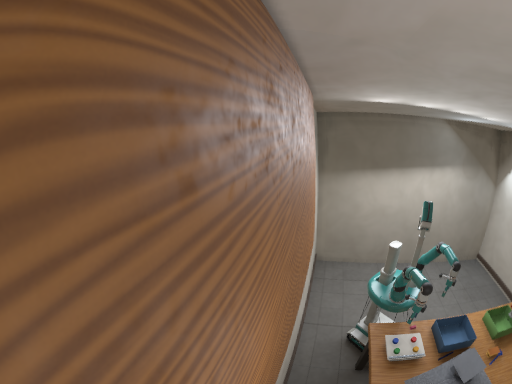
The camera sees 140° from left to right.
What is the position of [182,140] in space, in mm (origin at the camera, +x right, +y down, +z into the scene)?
(-58, -40, 154)

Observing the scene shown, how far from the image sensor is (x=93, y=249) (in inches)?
3.30

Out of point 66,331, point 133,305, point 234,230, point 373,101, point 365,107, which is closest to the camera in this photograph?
point 66,331

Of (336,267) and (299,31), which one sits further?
(336,267)

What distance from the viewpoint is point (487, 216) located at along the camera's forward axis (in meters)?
2.019

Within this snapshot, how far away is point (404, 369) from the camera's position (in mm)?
753

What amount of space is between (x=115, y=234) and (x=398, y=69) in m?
1.074

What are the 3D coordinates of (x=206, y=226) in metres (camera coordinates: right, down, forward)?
(-0.047, 0.033, 0.192)

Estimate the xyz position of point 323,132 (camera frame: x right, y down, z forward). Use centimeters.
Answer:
(96.1, -84.7, 278.9)

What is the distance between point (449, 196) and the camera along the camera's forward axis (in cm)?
229.3

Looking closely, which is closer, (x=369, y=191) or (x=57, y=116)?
(x=57, y=116)

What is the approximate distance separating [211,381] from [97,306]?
0.681ft

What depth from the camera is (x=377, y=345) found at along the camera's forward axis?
1.021 meters

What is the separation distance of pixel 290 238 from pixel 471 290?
3598 mm

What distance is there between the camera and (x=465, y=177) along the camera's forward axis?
210.6cm

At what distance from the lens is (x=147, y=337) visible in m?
0.111

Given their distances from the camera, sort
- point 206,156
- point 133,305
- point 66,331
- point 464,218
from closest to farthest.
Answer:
point 66,331
point 133,305
point 206,156
point 464,218

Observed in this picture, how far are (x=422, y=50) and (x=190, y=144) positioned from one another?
2.599 ft

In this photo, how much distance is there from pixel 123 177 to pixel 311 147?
1.252 m

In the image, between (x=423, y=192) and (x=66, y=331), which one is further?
(x=423, y=192)

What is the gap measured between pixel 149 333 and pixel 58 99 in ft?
0.512

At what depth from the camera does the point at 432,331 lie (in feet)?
3.056

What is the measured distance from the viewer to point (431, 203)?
1.132 meters
